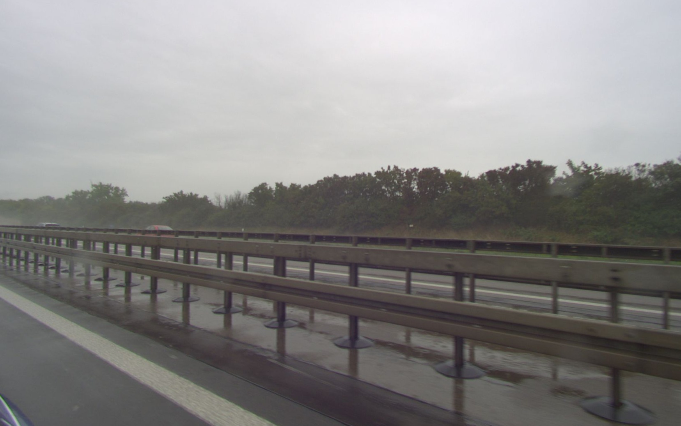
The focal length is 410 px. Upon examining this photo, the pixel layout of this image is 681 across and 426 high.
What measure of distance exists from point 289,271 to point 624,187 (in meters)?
21.8

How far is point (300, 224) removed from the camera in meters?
40.5

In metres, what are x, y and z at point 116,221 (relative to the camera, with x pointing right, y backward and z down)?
(-38.34, -69.74, 1.46)

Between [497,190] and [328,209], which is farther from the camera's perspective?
[328,209]

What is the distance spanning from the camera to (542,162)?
29317mm

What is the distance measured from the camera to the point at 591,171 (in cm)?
2733

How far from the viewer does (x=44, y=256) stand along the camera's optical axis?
12.2m

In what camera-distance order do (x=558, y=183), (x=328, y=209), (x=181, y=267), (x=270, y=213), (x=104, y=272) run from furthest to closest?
(x=270, y=213) → (x=328, y=209) → (x=558, y=183) → (x=181, y=267) → (x=104, y=272)

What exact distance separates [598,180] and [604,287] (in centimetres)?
2820

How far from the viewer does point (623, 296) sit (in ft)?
10.1

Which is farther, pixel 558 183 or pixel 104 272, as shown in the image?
pixel 558 183

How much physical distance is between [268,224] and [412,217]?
1764 cm

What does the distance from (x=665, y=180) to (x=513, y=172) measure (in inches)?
340

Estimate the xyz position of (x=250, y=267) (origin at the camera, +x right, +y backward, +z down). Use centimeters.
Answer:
(-308, -1396, 180)

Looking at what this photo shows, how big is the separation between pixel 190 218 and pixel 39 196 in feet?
185

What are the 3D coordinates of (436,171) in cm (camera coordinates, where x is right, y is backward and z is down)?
(787, -3373, -332)

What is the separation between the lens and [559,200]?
2743 centimetres

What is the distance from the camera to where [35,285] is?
917 centimetres

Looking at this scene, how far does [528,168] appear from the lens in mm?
28893

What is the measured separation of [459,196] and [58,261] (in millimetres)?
24746

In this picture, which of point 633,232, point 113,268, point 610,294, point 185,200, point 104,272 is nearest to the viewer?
point 610,294

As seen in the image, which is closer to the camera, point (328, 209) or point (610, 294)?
point (610, 294)

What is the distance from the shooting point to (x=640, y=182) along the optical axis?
24559 mm
